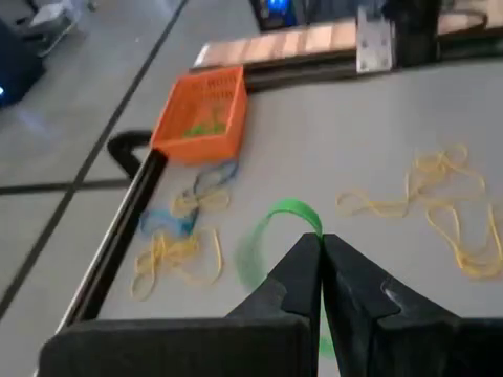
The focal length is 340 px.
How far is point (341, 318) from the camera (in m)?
0.079
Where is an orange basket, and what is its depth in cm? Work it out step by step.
Position in the image: (188, 130)
Edge pixels: (160, 115), (244, 115)
Span in the image = 244 − 160 = 84 px
True span ≈ 11.9 cm
Depth = focal length × true span / span in the image = 340 × 11.9 / 84 = 48.2 cm
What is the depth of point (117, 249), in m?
0.412
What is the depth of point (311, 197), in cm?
40.1
